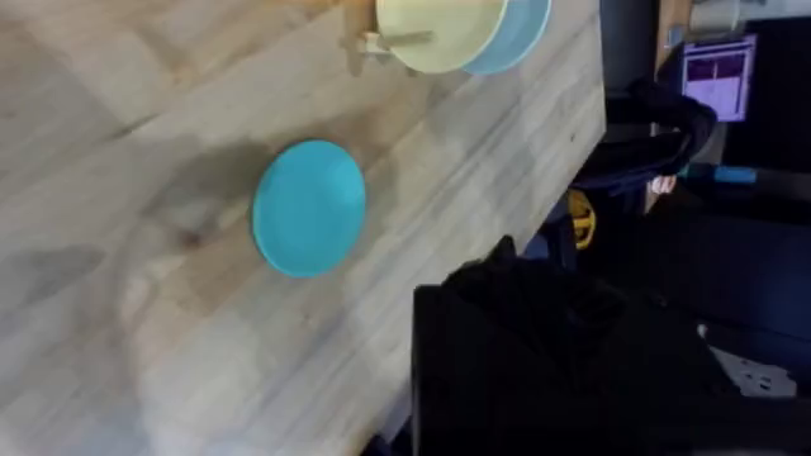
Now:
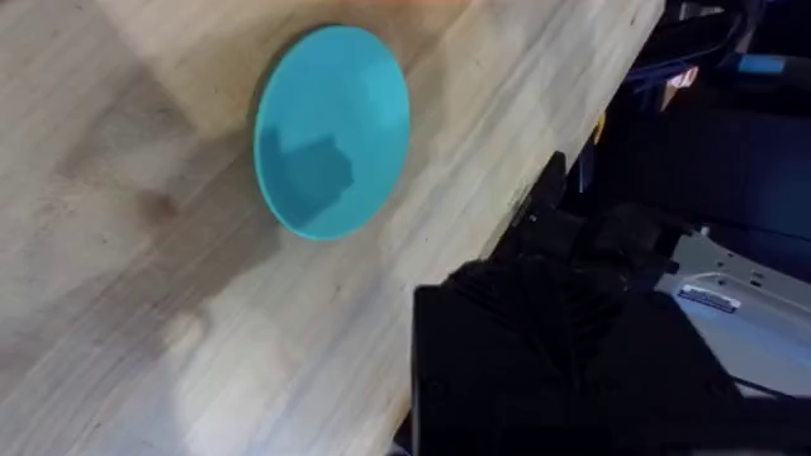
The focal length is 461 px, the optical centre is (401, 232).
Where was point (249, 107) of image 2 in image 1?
[253, 185]
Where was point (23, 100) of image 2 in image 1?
[132, 174]
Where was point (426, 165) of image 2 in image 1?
[381, 234]
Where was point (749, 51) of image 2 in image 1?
[723, 163]
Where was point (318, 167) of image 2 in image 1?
[296, 226]
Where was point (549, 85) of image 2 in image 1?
[492, 183]
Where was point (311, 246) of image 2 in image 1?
[288, 281]
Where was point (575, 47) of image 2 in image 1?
[516, 155]
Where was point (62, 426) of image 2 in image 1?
[113, 373]
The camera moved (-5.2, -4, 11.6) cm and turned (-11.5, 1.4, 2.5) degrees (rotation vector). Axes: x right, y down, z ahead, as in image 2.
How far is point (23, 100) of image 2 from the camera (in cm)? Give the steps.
Same point in image 1: (132, 174)
Lens distortion: small
Without the rotation = (132, 174) rotated by (11.5, -1.4, -2.5) degrees = (100, 88)
Parallax in x = 100 - 23 = 77 px
Pixels from centre = 100 - 401 = -301 px
Depth = (focal length * move right - pixels from centre * move ahead) / parallax = (461 * (-5.2) - (-301) * 11.6) / 77 = (-2397.2 - (-3491.6)) / 77 = 1094.4 / 77 = 14.2 cm
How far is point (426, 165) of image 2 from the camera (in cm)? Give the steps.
Same point in image 1: (381, 234)
Lens distortion: small
Without the rotation = (381, 234) rotated by (11.5, -1.4, -2.5) degrees = (367, 141)
Parallax in x = 367 - 426 = -59 px
Pixels from centre = 367 - 401 = -34 px
Depth = (focal length * move right - pixels from centre * move ahead) / parallax = (461 * (-5.2) - (-34) * 11.6) / (-59) = (-2397.2 - (-394.4)) / (-59) = -2002.8 / (-59) = 33.9 cm
